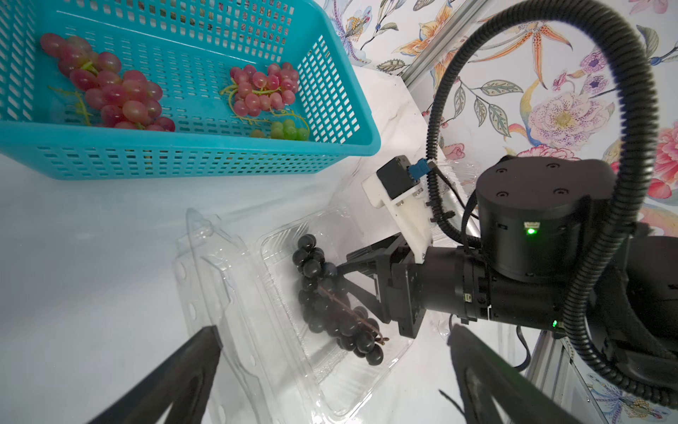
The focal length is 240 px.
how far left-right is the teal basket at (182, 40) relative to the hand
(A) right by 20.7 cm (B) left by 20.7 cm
(B) left by 20.7 cm
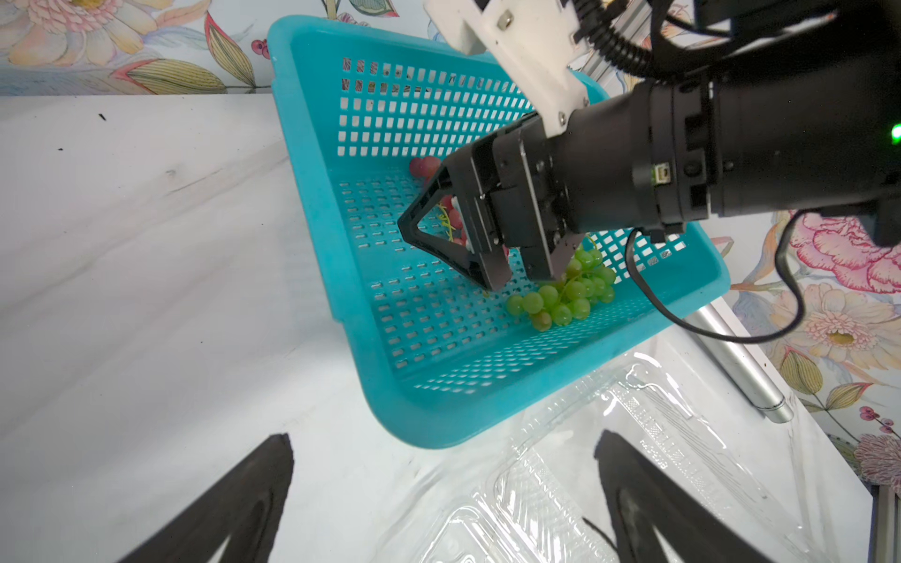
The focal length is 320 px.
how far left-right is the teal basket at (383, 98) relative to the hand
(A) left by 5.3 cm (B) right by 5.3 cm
(A) left by 5.3 cm
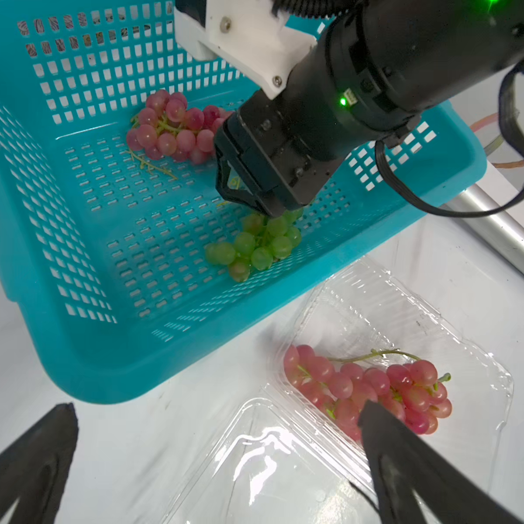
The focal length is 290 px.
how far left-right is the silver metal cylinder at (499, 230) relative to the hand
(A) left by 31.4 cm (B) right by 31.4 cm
(B) right by 31.4 cm
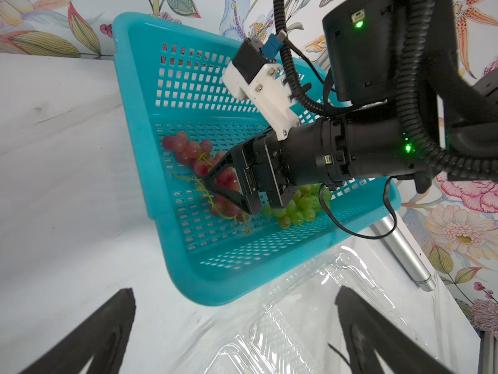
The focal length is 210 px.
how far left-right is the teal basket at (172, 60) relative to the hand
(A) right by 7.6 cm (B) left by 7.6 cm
(B) left by 7.6 cm
